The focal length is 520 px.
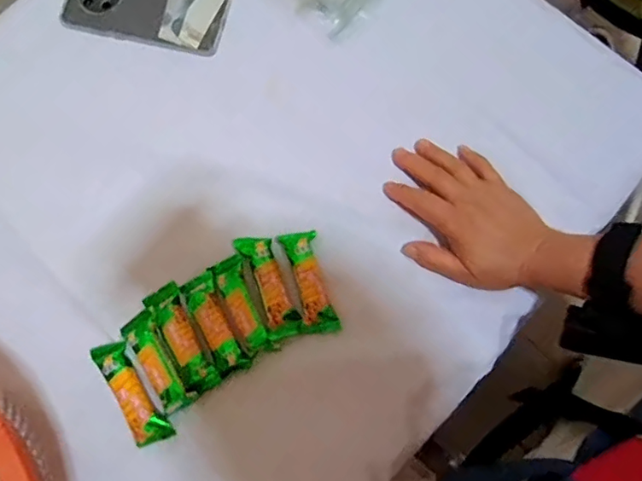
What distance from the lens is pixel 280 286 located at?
44.7 cm

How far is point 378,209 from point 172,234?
19.1 cm

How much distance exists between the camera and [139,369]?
433 mm

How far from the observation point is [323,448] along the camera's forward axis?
42.2cm

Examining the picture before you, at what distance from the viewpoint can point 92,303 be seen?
17.94 inches

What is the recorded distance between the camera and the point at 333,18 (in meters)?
0.527

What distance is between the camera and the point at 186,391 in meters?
0.427

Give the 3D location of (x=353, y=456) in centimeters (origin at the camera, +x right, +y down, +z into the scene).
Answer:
(2.6, 17.5, 42.4)

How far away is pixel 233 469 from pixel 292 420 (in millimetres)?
60

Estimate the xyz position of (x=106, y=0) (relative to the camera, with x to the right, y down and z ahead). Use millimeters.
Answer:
(-214, -240, 522)

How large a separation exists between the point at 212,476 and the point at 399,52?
1.404ft

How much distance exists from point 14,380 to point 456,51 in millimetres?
510

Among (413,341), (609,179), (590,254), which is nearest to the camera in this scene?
(590,254)

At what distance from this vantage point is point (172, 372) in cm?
42.9

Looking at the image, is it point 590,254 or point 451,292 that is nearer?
point 590,254

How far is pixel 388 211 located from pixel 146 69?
277 mm

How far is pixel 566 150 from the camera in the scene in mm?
511

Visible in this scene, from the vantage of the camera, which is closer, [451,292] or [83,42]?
[451,292]

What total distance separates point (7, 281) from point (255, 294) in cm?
22.3

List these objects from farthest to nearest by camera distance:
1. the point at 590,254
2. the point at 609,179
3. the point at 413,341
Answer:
the point at 609,179, the point at 413,341, the point at 590,254

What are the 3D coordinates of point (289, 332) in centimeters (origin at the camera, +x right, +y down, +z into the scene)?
(-2.6, 7.8, 44.4)

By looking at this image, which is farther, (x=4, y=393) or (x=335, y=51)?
(x=335, y=51)

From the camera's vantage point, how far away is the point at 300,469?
41.5cm
